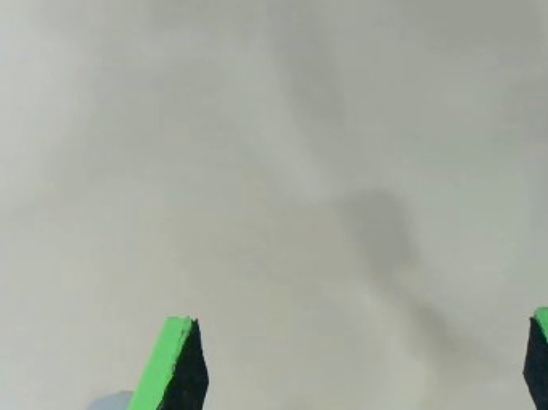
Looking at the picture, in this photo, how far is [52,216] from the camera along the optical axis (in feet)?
0.838

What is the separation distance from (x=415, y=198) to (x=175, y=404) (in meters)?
0.147

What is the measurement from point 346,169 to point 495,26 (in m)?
0.088

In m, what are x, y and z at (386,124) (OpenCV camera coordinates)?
(0.046, -0.033, 0.233)

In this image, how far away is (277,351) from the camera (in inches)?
9.77

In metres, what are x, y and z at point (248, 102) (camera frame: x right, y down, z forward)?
(-0.011, -0.042, 0.239)

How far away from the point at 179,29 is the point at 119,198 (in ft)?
0.251

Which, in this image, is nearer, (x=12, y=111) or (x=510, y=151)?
(x=510, y=151)

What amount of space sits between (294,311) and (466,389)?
3.30 inches

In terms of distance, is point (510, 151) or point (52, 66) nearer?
point (510, 151)

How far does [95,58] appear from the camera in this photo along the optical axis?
24.6 centimetres

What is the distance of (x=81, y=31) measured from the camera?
24.5 cm

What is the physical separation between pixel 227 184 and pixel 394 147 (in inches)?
2.79

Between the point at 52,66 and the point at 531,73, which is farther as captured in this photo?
the point at 52,66

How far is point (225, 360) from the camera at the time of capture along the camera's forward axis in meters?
0.251

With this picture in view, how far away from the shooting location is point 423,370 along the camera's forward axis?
0.791 ft

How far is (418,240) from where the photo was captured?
0.236m

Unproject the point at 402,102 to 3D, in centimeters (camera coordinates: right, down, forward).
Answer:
(5.2, -4.2, 23.1)

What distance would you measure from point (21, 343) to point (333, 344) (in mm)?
151

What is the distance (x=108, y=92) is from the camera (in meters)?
0.246

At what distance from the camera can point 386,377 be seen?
0.798 feet
